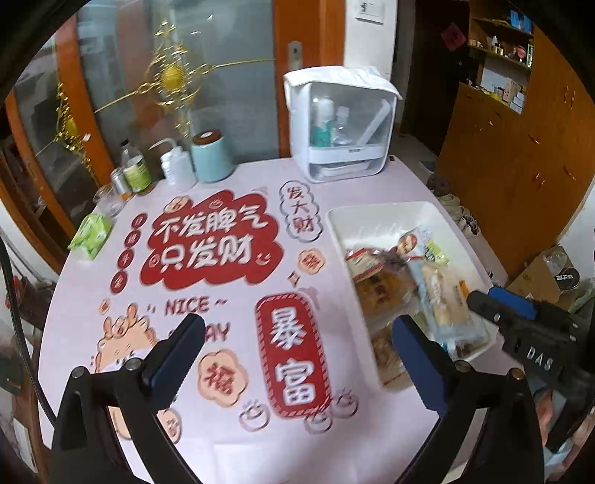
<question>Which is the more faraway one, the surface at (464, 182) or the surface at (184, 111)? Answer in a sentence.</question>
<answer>That would be the surface at (464, 182).</answer>
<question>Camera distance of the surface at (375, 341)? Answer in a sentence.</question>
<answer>It's roughly 30.6 cm from the lens.</answer>
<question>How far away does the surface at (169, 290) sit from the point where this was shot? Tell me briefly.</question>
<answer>40.1 cm from the camera.</answer>
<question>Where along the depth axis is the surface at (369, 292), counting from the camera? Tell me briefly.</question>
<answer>34.1 cm.</answer>
